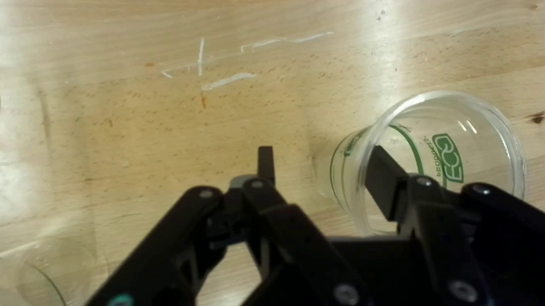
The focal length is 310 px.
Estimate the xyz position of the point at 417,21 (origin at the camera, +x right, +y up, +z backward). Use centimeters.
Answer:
(12.5, 11.6, -27.2)

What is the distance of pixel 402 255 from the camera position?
0.281 ft

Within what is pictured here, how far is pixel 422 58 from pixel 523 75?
4.34 inches

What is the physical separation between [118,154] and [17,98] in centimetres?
7.3

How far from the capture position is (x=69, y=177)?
0.722 feet

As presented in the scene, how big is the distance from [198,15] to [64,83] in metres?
0.10

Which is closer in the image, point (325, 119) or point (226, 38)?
point (226, 38)

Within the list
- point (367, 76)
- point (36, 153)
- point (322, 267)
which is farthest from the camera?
point (367, 76)

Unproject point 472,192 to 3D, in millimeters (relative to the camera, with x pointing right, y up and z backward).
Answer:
(72, -14, -112)

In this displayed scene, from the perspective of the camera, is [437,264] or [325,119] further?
[325,119]

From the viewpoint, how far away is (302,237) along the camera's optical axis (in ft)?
0.27

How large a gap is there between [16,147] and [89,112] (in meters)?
0.05

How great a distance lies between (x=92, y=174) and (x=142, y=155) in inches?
1.44

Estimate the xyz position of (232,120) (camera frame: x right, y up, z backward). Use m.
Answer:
(-0.032, 0.026, -0.242)

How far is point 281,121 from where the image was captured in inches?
9.87

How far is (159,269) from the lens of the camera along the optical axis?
0.260 feet

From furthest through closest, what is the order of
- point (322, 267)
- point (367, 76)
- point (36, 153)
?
point (367, 76), point (36, 153), point (322, 267)

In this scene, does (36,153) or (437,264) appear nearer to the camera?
(437,264)

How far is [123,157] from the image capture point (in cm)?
22.7

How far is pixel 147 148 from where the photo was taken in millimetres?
230

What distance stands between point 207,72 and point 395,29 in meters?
0.16

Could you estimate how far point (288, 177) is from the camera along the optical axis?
25.4 cm

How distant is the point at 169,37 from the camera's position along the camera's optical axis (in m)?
0.23
